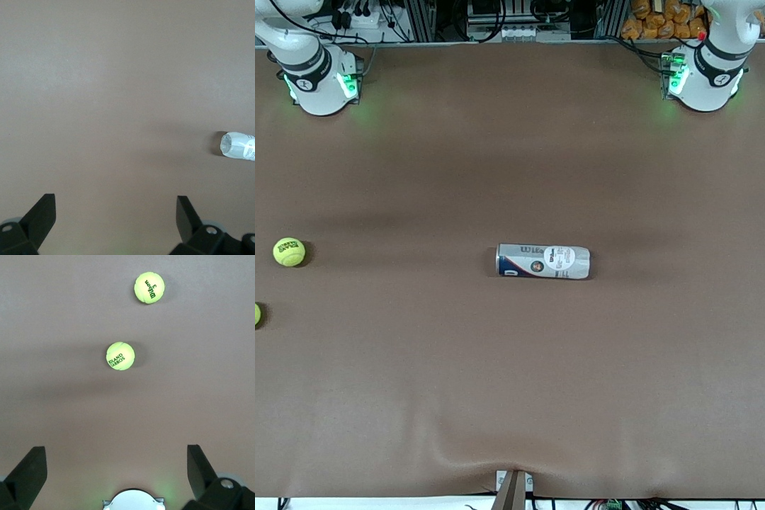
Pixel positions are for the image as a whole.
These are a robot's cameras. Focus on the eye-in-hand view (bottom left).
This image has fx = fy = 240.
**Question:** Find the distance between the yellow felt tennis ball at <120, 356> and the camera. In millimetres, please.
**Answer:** 562 mm

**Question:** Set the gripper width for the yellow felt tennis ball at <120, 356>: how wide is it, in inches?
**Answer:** 2.7 in

